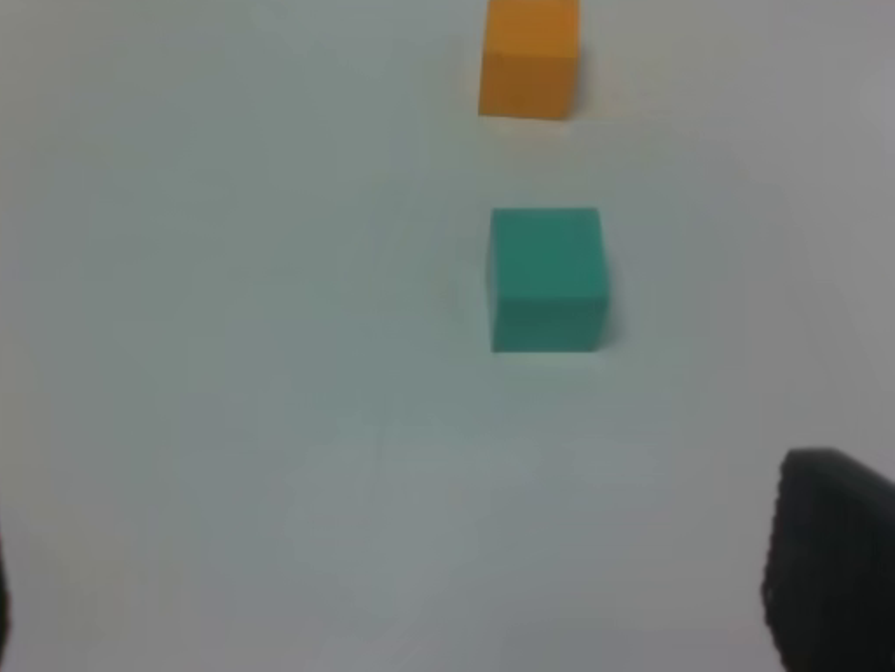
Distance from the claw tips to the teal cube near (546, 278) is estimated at 10.8in.
